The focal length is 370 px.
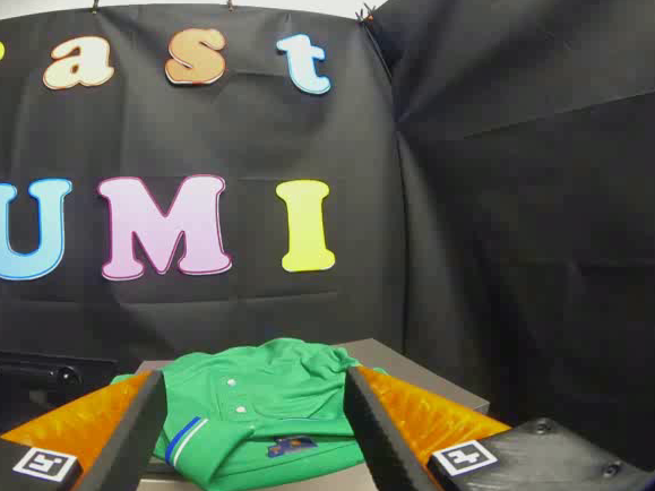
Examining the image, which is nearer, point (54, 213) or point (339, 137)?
point (54, 213)

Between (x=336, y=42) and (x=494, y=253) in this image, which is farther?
(x=336, y=42)

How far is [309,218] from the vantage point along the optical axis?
1.081 m

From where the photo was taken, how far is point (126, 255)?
0.865m

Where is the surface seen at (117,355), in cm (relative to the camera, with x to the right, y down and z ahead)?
(-53.2, 34.7, 81.9)

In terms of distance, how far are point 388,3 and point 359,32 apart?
0.196 meters

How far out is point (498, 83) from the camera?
73.1 cm

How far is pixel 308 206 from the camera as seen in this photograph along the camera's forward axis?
3.551 feet

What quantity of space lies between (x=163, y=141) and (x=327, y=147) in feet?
1.638

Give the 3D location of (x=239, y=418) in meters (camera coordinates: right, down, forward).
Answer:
(-0.074, 0.186, 0.305)

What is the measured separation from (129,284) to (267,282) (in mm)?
379

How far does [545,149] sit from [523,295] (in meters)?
0.377

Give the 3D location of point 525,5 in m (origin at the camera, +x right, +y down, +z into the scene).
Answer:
(0.482, -0.577, 0.558)

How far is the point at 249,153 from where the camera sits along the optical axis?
103.9 cm

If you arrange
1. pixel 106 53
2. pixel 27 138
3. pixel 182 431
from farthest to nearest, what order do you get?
pixel 106 53 → pixel 27 138 → pixel 182 431

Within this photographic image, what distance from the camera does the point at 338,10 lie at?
1.177 m

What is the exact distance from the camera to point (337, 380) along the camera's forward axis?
0.389 meters

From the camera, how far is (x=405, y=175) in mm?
1122

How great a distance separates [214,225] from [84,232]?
0.361 meters

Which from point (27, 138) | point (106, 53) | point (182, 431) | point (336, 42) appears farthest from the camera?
point (336, 42)

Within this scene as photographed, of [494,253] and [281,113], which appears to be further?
[281,113]

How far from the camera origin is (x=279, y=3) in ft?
3.645

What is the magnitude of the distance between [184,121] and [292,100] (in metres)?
0.355
